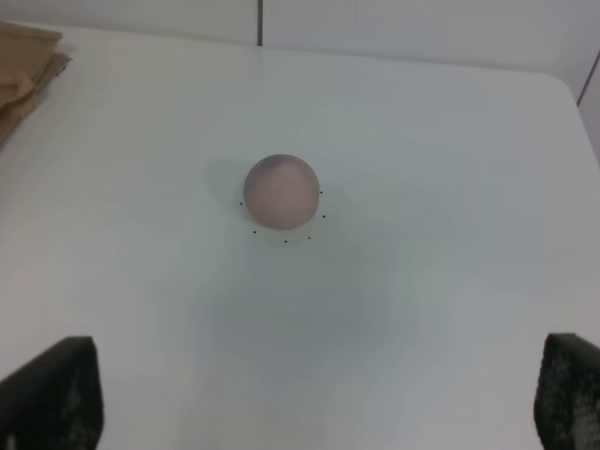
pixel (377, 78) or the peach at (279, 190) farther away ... pixel (377, 78)
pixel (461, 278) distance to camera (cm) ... 48.8
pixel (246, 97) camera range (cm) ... 64.1
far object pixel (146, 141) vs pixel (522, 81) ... pixel (522, 81)
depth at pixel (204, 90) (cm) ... 64.6
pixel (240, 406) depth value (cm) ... 40.6
